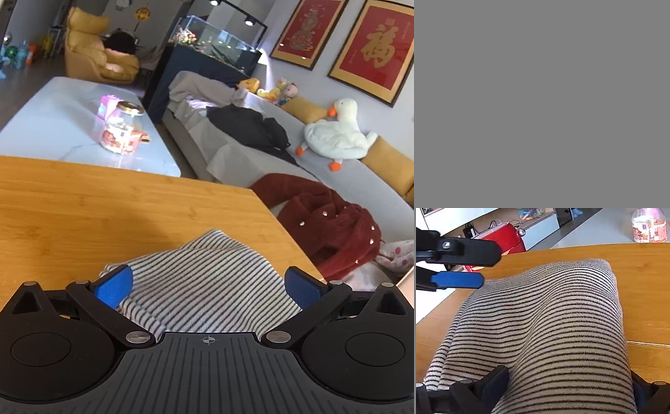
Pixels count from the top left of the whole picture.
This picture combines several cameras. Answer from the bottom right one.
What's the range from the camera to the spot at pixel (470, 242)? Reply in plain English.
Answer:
The depth of the spot at pixel (470, 242) is 140 mm.
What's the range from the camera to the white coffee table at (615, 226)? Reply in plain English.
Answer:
The depth of the white coffee table at (615, 226) is 919 mm.
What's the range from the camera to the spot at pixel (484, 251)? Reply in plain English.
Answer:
The depth of the spot at pixel (484, 251) is 146 mm.
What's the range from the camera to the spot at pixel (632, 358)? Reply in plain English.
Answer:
The depth of the spot at pixel (632, 358) is 182 mm.
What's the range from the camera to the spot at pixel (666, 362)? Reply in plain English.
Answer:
The depth of the spot at pixel (666, 362) is 165 mm.
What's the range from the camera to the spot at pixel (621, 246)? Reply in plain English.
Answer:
The depth of the spot at pixel (621, 246) is 392 mm.
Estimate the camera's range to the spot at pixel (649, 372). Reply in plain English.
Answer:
Along the camera's viewing axis, the spot at pixel (649, 372) is 163 mm out.
